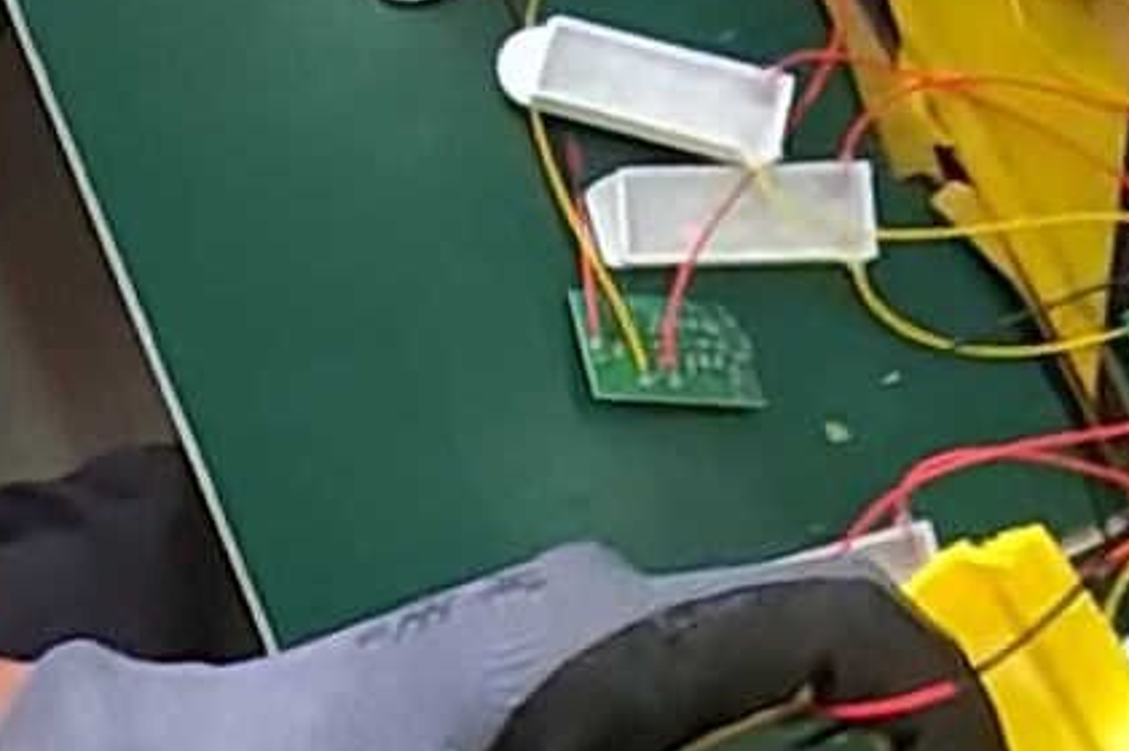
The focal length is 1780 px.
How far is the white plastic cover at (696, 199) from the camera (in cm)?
35.6
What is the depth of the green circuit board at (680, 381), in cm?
34.2
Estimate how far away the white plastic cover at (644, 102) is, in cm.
35.9
